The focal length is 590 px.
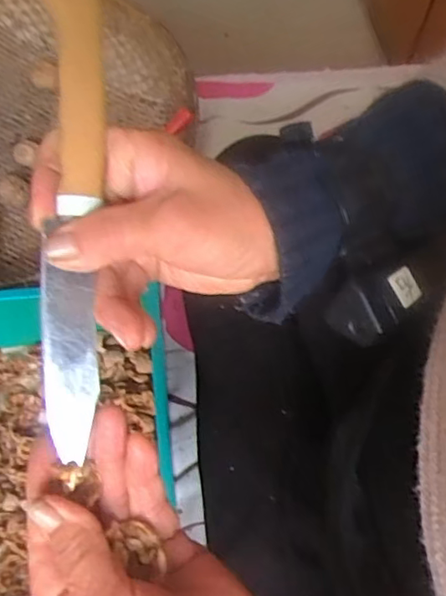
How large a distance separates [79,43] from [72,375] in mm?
142

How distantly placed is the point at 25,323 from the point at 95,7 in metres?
0.322

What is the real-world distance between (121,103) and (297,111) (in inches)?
8.27

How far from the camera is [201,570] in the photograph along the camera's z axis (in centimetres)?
25.1

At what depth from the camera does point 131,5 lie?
0.642 m

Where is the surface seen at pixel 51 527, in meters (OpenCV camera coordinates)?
(-0.069, 0.093, 0.237)

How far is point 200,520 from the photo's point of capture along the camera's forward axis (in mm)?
481

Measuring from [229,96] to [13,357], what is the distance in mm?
396

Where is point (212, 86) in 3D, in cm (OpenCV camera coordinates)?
(-1.3, -25.4, 70.5)

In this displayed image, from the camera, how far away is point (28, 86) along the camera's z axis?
2.280 feet

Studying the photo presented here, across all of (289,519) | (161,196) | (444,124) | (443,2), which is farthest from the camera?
(443,2)

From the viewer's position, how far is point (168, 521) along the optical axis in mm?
256

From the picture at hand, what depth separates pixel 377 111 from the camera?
0.308 metres

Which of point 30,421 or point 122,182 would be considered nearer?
point 122,182

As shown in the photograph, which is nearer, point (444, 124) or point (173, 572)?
point (173, 572)

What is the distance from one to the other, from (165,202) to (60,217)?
4.5 centimetres

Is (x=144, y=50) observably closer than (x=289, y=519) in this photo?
No

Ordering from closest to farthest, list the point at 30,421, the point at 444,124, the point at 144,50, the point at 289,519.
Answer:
the point at 444,124
the point at 289,519
the point at 30,421
the point at 144,50

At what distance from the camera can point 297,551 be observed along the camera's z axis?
41.2 cm

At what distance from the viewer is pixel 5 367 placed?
0.529 meters

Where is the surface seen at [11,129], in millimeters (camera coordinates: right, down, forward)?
(-242, -192, 669)

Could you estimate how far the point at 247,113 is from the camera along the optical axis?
0.694 m

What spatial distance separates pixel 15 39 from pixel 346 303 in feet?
2.050
